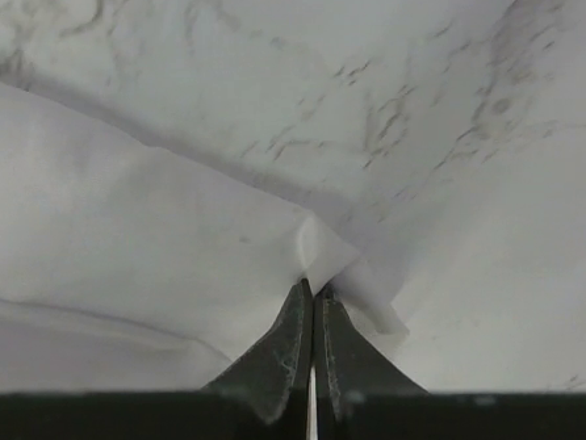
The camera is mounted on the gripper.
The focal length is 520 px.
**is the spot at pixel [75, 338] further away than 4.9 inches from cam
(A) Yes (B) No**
(A)

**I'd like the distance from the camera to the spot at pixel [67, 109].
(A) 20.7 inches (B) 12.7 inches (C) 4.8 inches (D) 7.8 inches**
(C)

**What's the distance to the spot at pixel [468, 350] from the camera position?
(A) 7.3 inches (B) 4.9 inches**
(A)

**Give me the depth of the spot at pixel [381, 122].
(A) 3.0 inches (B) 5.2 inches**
(B)

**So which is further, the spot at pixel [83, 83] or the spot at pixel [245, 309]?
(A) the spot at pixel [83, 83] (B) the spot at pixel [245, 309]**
(B)

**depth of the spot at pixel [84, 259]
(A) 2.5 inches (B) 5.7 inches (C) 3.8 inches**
(B)

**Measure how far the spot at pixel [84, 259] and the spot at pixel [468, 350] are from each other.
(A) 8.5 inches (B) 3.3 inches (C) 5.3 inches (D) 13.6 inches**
(C)

